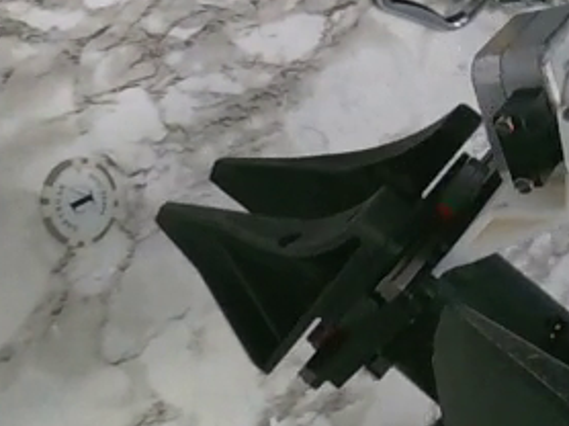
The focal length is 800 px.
Q1. So how far away from us is the surface at column 500, row 109 in this picture? Round it.
A1. 9 inches.

Q2. Depth check: which is nearer the camera, the surface at column 269, row 386 or the surface at column 455, row 328?
A2. The surface at column 455, row 328.

Q3. What distance separates the surface at column 164, row 95 from the camera? Round it.
A3. 15 inches.

Q4. the surface at column 289, row 207 or the surface at column 531, row 326 nearer to camera
A4. The surface at column 531, row 326.

Q5. How far away does the surface at column 168, row 113 sit from the point where this was shot? Round it.
A5. 16 inches.

